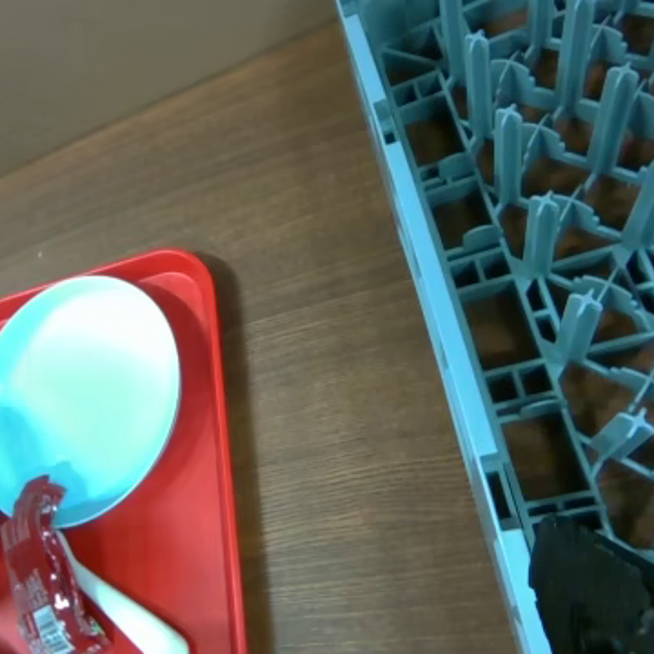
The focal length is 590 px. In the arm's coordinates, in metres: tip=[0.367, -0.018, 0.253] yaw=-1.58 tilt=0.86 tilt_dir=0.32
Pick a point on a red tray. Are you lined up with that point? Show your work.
Red tray: pixel (157, 545)
Going straight down, the gripper lands at: (422, 549)
Offset right in the image ≈ -0.168 m
Offset up in the image ≈ 0.002 m
Image right, in the arm's axes = (cos(yaw), sin(yaw)) = (cos(-1.58), sin(-1.58)) = (-0.009, -1.000)
Image up, in the arm's axes = (-sin(yaw), cos(yaw)) = (1.000, -0.009)
Move = offset right × image right + offset up × image up = -0.168 × (-0.009, -1.000) + 0.002 × (1.000, -0.009) = (0.004, 0.168) m
New position = tip + move = (0.367, -0.018) + (0.004, 0.168) = (0.371, 0.150) m
Distance to move = √(0.004² + 0.168²) = 0.168 m
Lined up (within 0.02 m)? 0.168 ≥ 0.02, so no
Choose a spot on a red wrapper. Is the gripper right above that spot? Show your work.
Red wrapper: pixel (39, 565)
Going straight down, the gripper lands at: (422, 549)
Offset right in the image ≈ -0.238 m
Offset up in the image ≈ -0.010 m
Image right, in the arm's axes = (cos(yaw), sin(yaw)) = (cos(-1.58), sin(-1.58)) = (-0.009, -1.000)
Image up, in the arm's axes = (-sin(yaw), cos(yaw)) = (1.000, -0.009)
Move = offset right × image right + offset up × image up = -0.238 × (-0.009, -1.000) + (-0.010) × (1.000, -0.009) = (-0.008, 0.238) m
New position = tip + move = (0.367, -0.018) + (-0.008, 0.238) = (0.359, 0.220) m
Distance to move = √((-0.008)² + 0.238²) = 0.238 m
Lined up (within 0.02 m)? 0.238 ≥ 0.02, so no
